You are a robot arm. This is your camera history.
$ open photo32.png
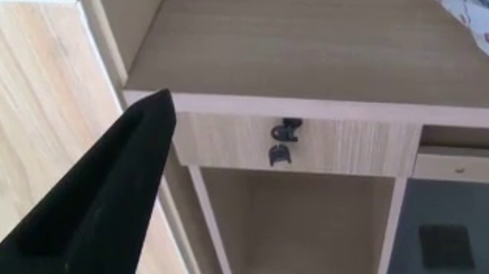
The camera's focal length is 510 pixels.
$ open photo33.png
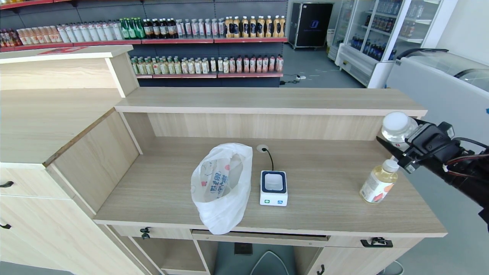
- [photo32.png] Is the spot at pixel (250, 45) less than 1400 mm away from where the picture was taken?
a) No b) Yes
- b) Yes
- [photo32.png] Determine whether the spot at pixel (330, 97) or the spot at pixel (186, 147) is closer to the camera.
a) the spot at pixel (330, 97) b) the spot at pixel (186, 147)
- a) the spot at pixel (330, 97)
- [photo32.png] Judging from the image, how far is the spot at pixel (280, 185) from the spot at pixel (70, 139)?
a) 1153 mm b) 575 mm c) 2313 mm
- b) 575 mm
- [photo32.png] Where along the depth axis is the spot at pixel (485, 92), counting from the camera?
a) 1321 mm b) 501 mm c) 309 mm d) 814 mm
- b) 501 mm
